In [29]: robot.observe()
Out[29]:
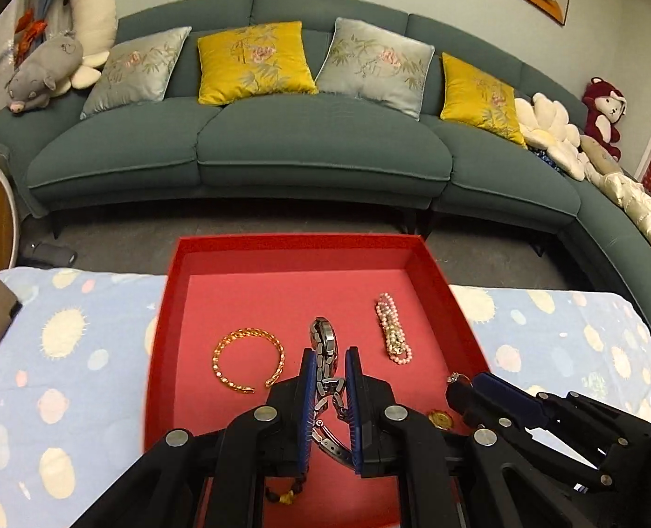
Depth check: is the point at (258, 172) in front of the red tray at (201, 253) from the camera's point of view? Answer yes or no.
no

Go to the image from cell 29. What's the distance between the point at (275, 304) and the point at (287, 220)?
about 765 mm

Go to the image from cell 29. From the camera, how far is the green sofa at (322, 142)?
about 685 mm

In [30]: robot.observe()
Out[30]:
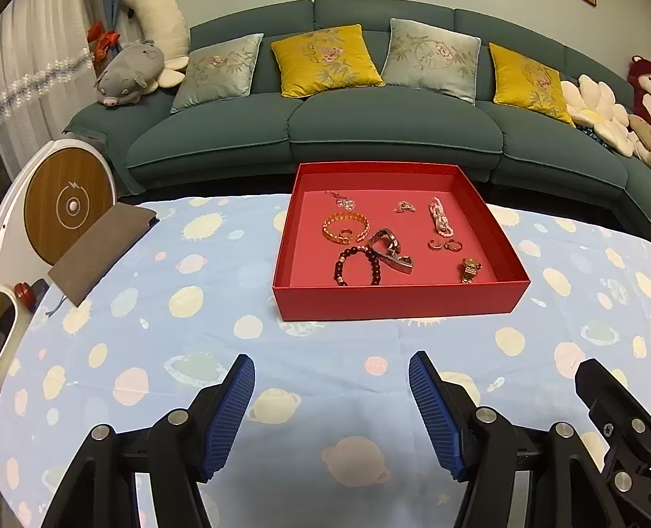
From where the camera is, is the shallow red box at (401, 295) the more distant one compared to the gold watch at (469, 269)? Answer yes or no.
no

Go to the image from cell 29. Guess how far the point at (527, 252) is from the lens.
about 1106 mm

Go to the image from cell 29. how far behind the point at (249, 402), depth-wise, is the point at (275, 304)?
about 70 mm

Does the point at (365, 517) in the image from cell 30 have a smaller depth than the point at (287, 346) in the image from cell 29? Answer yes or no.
yes

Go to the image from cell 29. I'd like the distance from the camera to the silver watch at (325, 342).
about 118 mm

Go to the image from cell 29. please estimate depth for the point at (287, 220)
about 998 mm

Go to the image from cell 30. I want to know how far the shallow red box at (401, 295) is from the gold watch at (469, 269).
about 102 mm

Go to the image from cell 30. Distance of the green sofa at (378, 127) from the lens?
about 802 mm

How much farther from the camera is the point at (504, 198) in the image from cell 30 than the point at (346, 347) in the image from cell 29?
745 mm

